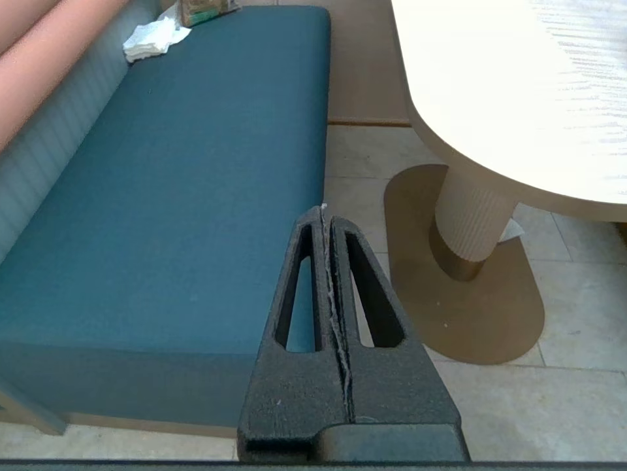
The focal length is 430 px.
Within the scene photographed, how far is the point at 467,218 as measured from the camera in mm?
1097

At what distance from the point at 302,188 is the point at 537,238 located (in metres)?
0.949

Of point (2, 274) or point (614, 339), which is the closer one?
point (2, 274)

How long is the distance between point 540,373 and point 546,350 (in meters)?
0.073

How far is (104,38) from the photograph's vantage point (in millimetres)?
988

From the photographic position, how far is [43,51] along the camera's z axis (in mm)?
681

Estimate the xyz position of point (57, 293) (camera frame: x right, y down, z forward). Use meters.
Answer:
(-0.378, 0.086, 0.609)

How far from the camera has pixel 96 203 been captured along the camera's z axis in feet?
2.419

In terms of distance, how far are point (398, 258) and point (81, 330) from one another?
91.2 centimetres

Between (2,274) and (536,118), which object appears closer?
(536,118)

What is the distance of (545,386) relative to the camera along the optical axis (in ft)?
3.538

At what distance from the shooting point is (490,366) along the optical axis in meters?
1.105

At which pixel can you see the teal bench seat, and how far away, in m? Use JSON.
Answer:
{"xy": [179, 195], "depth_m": 0.750}

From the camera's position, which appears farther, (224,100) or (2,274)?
(224,100)

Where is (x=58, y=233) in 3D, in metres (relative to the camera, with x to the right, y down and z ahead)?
(-0.425, -0.003, 0.688)

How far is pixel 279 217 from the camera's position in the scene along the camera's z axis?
71.4cm

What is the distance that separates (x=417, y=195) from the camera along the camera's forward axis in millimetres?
1461

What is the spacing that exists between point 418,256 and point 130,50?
98.9 centimetres
